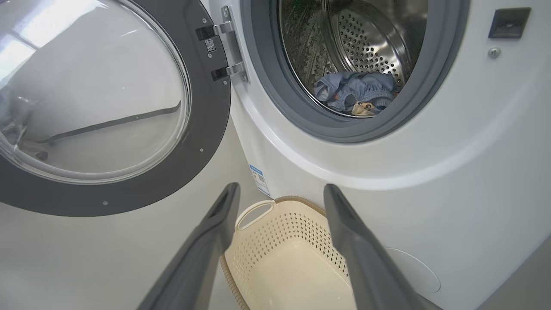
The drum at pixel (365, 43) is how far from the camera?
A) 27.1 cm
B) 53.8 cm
B
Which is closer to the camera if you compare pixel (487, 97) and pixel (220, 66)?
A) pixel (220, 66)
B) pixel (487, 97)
B
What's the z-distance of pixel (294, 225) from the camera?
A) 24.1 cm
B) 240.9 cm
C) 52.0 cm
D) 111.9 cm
C
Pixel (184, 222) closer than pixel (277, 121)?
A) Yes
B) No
B
